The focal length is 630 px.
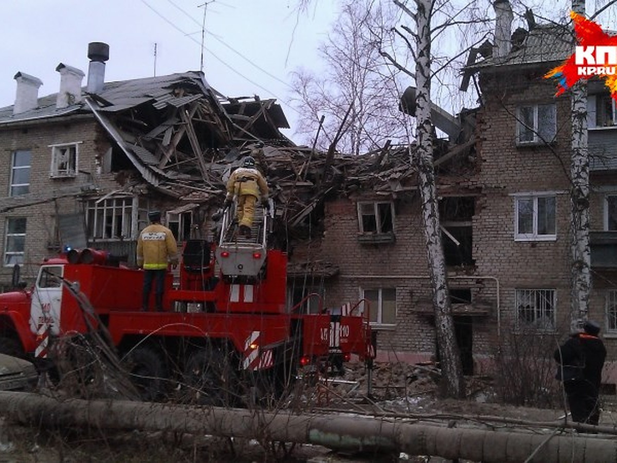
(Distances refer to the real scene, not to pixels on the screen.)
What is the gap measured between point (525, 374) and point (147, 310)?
6.62m

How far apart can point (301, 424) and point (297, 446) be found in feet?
2.06

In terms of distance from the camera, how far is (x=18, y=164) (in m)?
23.6

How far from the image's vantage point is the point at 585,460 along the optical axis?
493cm

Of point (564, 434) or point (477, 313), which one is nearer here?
point (564, 434)

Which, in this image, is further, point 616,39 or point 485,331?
point 485,331

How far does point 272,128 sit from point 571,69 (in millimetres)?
15052

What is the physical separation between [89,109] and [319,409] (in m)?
18.4

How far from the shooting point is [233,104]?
25.5 meters

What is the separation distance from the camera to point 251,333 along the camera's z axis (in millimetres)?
8531

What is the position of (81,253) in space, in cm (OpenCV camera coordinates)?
(-351, 35, 976)

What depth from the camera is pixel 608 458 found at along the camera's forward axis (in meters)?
4.86

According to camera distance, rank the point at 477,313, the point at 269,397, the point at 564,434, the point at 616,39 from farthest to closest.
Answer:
the point at 477,313
the point at 616,39
the point at 269,397
the point at 564,434

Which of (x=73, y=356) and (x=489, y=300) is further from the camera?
(x=489, y=300)

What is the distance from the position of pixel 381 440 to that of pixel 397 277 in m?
12.6

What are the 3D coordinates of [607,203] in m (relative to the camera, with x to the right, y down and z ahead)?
(7.82, -0.73, 16.50)

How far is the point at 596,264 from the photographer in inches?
616

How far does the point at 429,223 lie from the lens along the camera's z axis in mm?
12625

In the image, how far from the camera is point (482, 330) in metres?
16.8

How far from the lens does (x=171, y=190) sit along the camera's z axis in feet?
68.0

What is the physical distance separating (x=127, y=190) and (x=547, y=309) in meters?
13.5

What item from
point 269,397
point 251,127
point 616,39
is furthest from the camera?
point 251,127

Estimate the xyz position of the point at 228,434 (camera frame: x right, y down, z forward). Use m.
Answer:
(-0.75, 1.89, 5.87)
